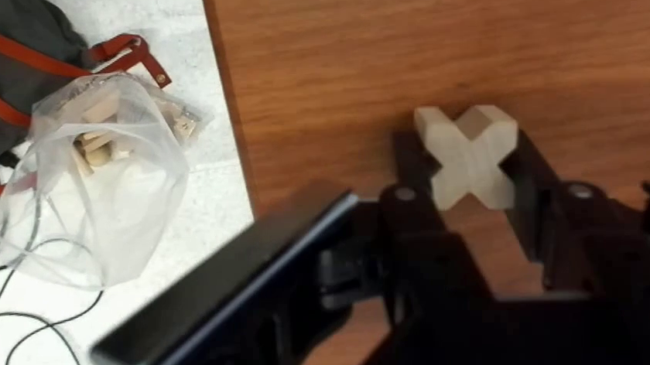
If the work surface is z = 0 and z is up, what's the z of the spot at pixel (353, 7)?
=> 0.0 inches
